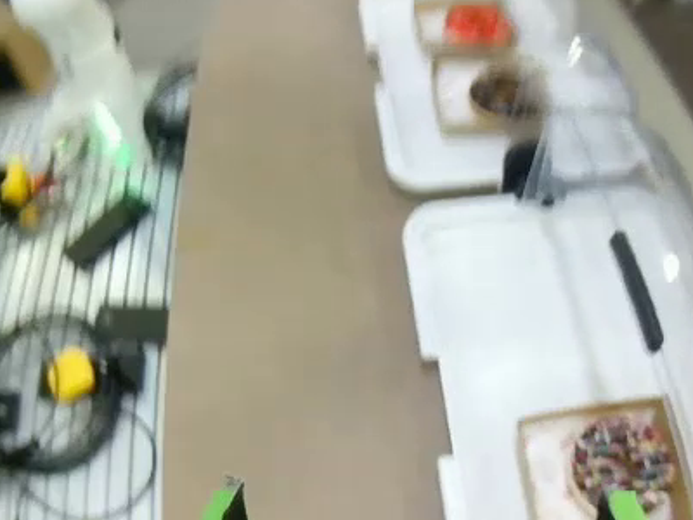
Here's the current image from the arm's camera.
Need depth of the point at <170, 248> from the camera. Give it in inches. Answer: around 34.7 inches
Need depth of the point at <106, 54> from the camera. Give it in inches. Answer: around 35.3 inches
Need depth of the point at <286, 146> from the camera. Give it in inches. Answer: around 30.5 inches
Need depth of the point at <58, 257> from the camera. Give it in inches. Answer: around 35.3 inches
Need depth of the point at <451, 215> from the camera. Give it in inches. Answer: around 25.9 inches
